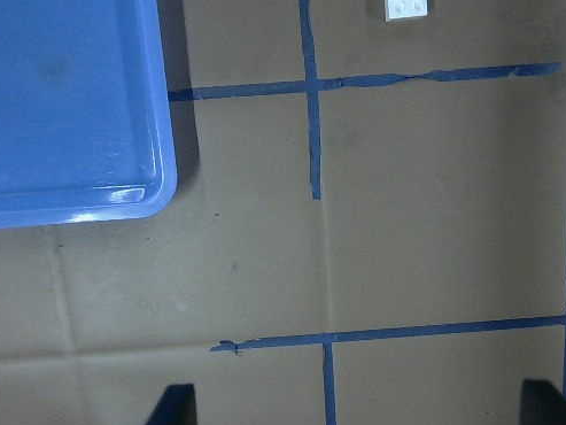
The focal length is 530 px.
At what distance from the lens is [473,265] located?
49.7 cm

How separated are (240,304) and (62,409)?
0.688 feet

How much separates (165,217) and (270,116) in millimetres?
133

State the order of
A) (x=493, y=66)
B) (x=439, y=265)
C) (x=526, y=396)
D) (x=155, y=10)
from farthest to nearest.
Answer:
(x=439, y=265), (x=493, y=66), (x=155, y=10), (x=526, y=396)

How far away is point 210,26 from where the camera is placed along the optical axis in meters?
0.455

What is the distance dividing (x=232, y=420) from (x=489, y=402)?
25.9 centimetres

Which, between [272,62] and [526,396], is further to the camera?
[272,62]

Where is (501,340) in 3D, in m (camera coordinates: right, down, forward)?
(0.214, 0.126, 0.514)

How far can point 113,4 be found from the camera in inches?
17.83

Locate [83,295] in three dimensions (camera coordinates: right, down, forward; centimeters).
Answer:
(-18.7, 7.8, 51.7)

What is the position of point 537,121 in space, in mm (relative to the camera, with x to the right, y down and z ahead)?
(228, -82, 464)

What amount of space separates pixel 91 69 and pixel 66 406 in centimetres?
32.8

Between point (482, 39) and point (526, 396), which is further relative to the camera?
point (482, 39)

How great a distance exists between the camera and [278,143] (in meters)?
0.476

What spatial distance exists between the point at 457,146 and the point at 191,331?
0.304 m

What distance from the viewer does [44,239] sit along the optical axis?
1.656 feet

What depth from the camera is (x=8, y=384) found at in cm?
54.1

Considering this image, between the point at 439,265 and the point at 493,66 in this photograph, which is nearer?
the point at 493,66

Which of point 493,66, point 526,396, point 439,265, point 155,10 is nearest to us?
point 526,396

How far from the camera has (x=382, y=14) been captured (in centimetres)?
44.7

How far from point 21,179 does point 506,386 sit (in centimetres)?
50.1

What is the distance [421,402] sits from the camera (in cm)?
53.2

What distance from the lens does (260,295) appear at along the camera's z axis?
0.511 m
